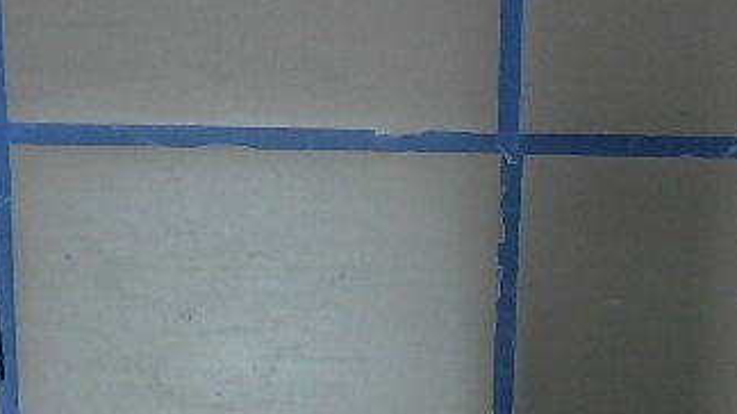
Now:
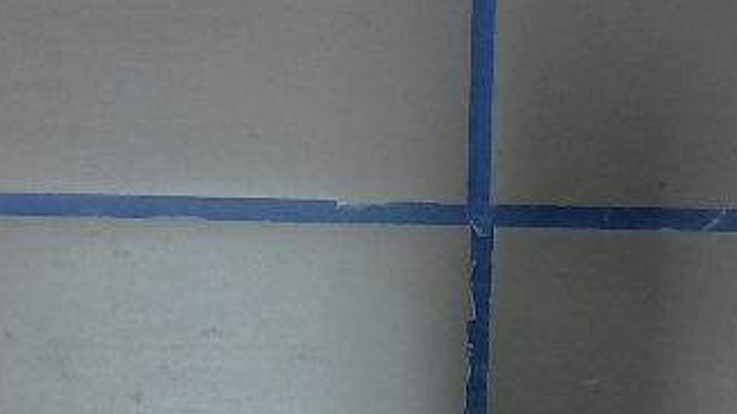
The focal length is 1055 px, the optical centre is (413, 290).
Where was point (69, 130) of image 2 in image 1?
[124, 64]
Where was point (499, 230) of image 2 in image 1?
[528, 158]
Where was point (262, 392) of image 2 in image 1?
[305, 311]
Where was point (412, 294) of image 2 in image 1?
[446, 218]
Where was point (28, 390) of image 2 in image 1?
[87, 308]
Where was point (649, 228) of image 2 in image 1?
[671, 155]
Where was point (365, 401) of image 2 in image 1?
[401, 320]
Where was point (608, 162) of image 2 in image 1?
[632, 92]
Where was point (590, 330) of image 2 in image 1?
[614, 253]
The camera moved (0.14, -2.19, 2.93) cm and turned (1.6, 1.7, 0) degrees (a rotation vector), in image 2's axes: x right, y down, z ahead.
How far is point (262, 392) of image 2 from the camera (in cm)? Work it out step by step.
Same point in image 1: (305, 311)
Lens distortion: small
Without the rotation = (305, 311) rotated by (-1.6, -1.7, 0) degrees = (273, 341)
Shift in y = 341 - 392 = -51 px
Pixels from centre = 341 - 290 = 51 px
Depth = (focal length · move down - pixels from centre · move ahead) / shift = (1055 · (-2.19) - 51 · 2.93) / (-51) = (-2310.45 - 149.43) / (-51) = -2459.88 / (-51) = 48.2 cm
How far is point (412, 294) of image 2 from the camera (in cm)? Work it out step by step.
Same point in image 1: (446, 218)
Lens distortion: small
Without the rotation = (446, 218) rotated by (-1.6, -1.7, 0) degrees = (415, 248)
Shift in y = 248 - 294 = -46 px
Pixels from centre = 248 - 290 = -42 px
Depth = (focal length · move down - pixels from centre · move ahead) / shift = (1055 · (-2.19) - (-42) · 2.93) / (-46) = (-2310.45 - (-123.06)) / (-46) = -2187.39 / (-46) = 47.6 cm
